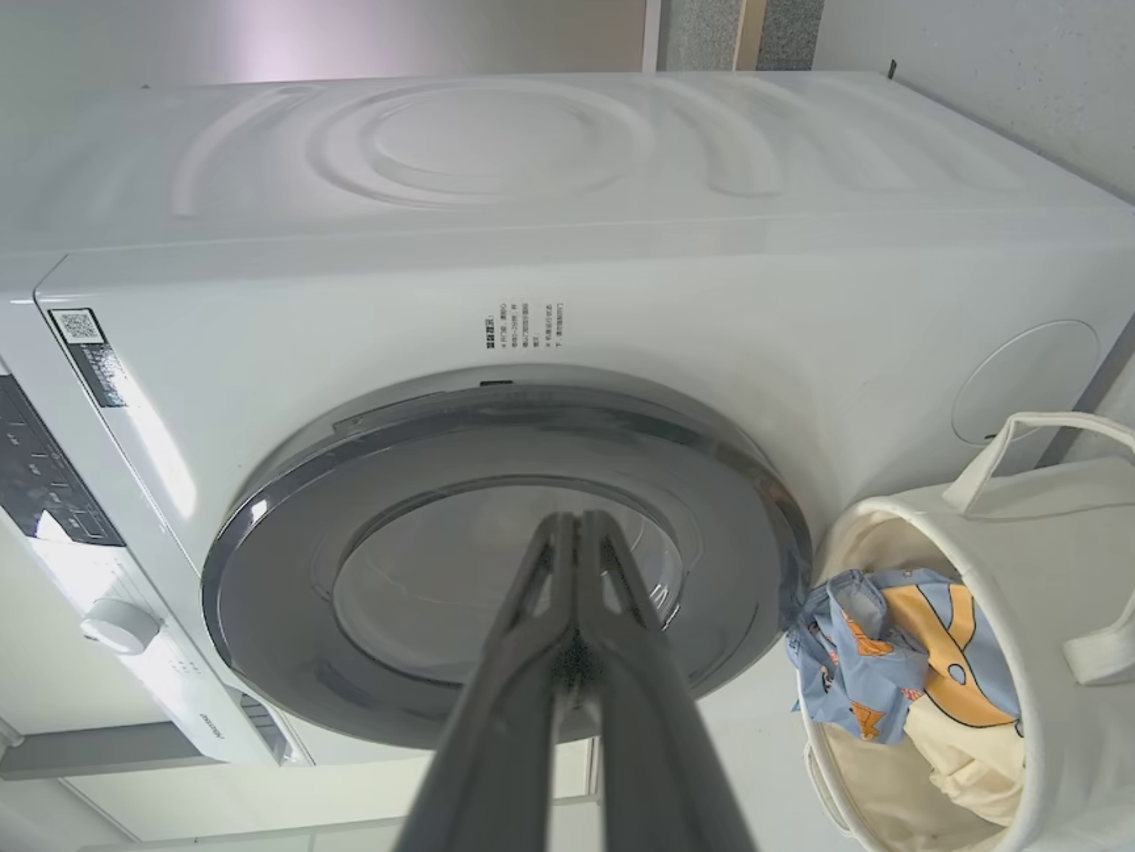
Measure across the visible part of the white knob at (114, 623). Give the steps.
Real size ≈ 5.2 cm
Endpoints: (90, 610), (149, 642)
Size in pixels = √((149 - 90)² + (642 - 610)²) = 67 px
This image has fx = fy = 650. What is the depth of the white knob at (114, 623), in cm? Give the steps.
Distance = focal length × real size / size in pixels = 650 × 5.2 / 67 = 50.4 cm
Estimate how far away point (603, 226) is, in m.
0.395
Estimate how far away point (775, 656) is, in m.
0.700
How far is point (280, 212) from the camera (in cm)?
40.4
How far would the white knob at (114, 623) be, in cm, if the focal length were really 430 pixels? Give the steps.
Distance = focal length × real size / size in pixels = 430 × 5.2 / 67 = 33.4 cm
